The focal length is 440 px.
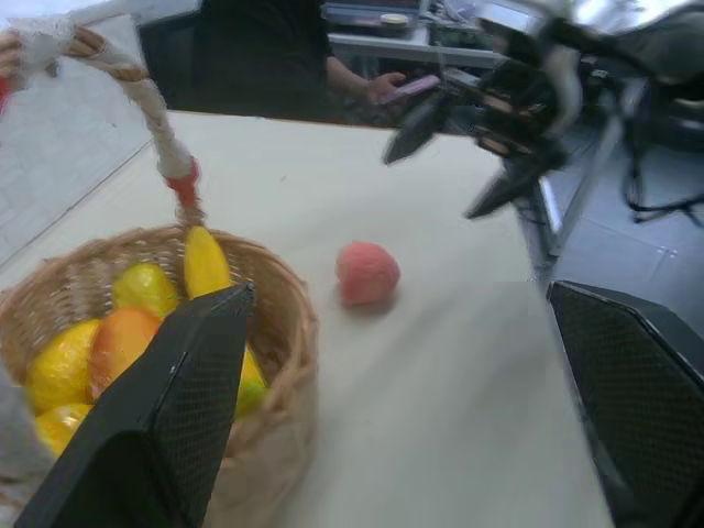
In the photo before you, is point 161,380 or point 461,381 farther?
point 461,381

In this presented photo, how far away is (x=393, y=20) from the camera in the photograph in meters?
1.142

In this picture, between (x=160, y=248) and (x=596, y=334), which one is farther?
(x=160, y=248)

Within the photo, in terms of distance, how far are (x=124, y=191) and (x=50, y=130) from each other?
0.121 meters

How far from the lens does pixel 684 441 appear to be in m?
0.061

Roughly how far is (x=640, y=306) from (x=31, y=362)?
0.304m

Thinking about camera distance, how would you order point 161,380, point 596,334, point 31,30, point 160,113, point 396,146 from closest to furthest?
point 161,380, point 596,334, point 31,30, point 160,113, point 396,146

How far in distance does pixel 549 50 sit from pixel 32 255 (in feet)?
1.622

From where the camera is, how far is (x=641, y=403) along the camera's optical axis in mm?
69

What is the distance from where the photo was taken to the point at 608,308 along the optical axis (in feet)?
0.264

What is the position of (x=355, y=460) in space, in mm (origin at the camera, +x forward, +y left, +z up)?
(283, -3, -128)

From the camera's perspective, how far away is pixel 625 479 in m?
0.071

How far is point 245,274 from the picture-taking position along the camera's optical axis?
31.7 centimetres

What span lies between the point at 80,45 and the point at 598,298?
0.668ft

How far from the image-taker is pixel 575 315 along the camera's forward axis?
0.298 feet

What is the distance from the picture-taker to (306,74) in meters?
0.957

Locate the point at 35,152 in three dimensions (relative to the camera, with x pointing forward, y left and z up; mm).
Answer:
(417, 307, 110)

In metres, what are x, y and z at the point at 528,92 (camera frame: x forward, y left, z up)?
(0.267, -0.110, 0.107)

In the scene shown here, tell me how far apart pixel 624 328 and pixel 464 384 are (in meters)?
0.274

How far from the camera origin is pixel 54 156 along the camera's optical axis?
0.439 meters

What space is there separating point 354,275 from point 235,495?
0.680 feet

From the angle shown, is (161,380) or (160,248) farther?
(160,248)

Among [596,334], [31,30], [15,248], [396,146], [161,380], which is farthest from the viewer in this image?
[15,248]
